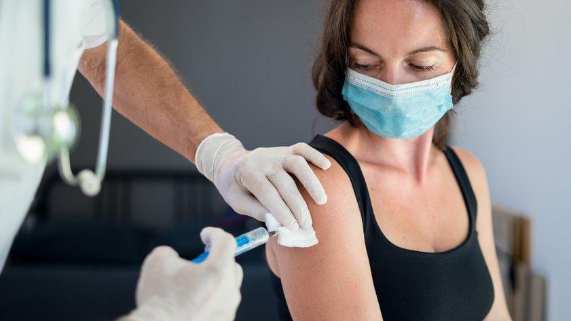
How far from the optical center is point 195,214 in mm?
4118

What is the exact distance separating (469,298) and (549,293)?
3.51 feet

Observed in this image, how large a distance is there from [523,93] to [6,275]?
2625mm

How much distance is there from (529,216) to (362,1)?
4.89 ft

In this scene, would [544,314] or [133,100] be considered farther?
[544,314]

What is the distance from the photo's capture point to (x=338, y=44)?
119 cm

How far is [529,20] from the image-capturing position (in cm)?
217

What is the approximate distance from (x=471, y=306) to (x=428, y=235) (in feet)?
0.56

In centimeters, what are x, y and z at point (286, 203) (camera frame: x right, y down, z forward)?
(0, 7, 102)

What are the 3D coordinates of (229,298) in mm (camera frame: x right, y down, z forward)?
(-68, 167, 700)

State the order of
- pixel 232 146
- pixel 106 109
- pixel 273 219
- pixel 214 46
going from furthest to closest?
pixel 214 46, pixel 232 146, pixel 273 219, pixel 106 109

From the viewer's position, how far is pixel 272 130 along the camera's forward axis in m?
4.04

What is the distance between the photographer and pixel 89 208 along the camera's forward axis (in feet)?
13.6

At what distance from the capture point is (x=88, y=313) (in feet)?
9.46

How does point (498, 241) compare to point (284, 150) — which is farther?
point (498, 241)

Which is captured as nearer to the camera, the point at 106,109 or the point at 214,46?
the point at 106,109

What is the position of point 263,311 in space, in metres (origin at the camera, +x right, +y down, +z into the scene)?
(-0.11, 0.76, 2.92)

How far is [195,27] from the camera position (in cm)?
400

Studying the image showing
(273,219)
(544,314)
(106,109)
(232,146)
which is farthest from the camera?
(544,314)

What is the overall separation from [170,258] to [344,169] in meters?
0.49

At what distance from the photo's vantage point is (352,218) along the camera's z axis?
41.8 inches

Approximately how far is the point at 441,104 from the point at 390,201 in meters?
0.23

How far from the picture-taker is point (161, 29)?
4.01 metres
